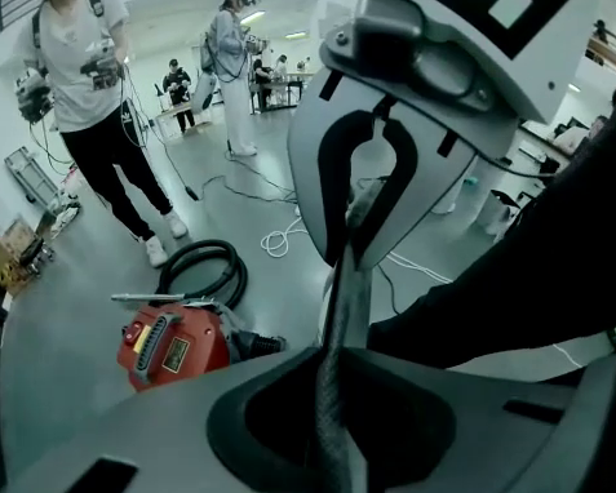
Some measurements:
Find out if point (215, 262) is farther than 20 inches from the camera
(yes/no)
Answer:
yes
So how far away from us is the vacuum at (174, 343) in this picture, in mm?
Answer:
~306 millimeters
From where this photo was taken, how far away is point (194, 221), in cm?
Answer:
~127.3 centimeters
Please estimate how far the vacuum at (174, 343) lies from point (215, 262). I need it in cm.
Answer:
~74.9 centimeters
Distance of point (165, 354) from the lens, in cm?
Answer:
~29.2 centimeters
